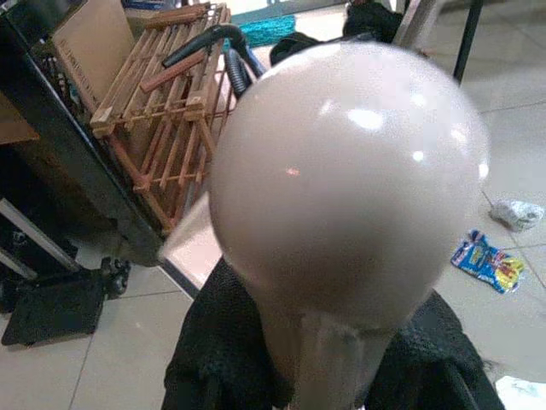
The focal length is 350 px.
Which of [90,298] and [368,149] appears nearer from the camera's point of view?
[368,149]

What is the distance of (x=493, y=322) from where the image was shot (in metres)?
0.748

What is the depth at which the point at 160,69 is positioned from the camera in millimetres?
812

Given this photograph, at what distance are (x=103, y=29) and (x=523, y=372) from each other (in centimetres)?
119.1

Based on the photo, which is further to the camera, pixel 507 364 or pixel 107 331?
pixel 107 331

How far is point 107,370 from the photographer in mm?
825

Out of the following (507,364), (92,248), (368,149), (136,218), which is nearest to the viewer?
(368,149)

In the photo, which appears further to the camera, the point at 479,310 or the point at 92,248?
the point at 92,248

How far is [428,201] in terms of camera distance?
0.053 m

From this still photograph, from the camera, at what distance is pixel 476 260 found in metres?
0.839

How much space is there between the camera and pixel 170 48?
88.8 centimetres

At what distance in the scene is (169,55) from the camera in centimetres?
77.6

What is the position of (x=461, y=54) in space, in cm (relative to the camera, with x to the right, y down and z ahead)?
(53.5, -43.6, 100.4)

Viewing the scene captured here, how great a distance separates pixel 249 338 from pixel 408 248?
0.030 meters

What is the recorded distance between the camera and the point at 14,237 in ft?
2.924

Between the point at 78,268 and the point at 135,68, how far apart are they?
535 millimetres

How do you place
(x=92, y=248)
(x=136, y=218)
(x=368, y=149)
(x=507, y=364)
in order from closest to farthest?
1. (x=368, y=149)
2. (x=507, y=364)
3. (x=136, y=218)
4. (x=92, y=248)

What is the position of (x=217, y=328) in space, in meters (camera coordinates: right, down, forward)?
(-0.010, 0.021, 0.060)

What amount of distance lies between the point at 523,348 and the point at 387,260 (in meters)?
0.857

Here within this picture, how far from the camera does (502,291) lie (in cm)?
78.4

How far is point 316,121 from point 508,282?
0.926 m

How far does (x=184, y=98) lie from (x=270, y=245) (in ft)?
2.457

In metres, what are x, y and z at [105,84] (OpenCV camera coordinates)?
(-0.398, -0.279, 0.810)
